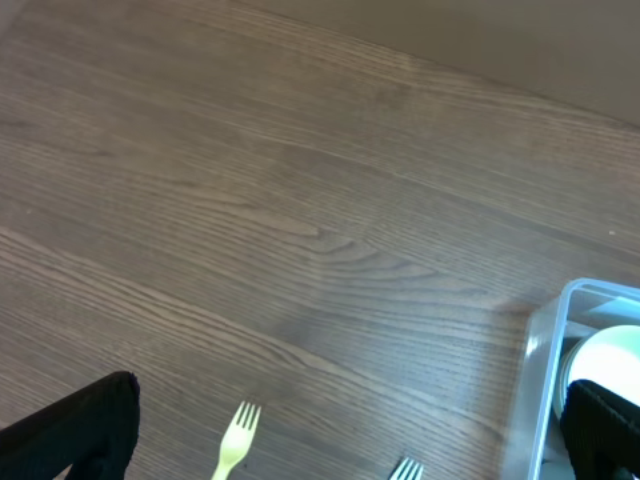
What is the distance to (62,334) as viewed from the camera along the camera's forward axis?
1.478 ft

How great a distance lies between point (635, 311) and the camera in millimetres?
348

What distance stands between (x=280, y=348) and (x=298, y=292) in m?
0.058

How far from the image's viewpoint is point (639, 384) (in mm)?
364

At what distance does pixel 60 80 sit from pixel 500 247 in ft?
1.821

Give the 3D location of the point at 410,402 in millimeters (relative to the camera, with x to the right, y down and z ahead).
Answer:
(86, 155, 407)

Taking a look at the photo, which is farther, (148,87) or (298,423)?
(148,87)

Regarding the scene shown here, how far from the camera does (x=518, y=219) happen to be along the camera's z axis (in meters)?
0.457

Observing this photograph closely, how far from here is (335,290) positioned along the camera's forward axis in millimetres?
446

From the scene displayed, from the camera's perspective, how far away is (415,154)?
1.605 ft

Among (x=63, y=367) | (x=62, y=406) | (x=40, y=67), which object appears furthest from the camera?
(x=40, y=67)

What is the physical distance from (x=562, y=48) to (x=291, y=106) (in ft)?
0.991

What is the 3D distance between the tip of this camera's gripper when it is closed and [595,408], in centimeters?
4.9

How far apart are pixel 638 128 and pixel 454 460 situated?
0.430 m

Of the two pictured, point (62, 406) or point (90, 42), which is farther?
point (90, 42)

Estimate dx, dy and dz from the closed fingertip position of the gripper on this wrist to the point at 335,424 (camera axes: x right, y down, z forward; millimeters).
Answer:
(8, 140, 311)

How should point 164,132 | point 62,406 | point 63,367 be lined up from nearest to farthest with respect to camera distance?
point 62,406 → point 63,367 → point 164,132

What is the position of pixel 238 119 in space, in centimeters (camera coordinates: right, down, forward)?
(-9.5, -14.2, 51.8)

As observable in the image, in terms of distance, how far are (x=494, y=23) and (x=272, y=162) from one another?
279 mm

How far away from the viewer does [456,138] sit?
492 millimetres

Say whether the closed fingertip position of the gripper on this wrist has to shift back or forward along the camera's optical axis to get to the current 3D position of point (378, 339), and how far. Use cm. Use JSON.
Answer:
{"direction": "forward", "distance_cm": 33.3}

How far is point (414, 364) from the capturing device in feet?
1.370

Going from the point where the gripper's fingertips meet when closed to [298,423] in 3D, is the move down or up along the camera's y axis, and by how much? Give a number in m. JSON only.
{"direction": "down", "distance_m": 0.138}

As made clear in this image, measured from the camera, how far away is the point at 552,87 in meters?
0.482

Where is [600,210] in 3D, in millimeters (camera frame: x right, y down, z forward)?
(311, -33, 453)

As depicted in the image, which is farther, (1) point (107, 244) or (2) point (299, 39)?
(2) point (299, 39)

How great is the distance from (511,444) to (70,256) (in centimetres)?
48.2
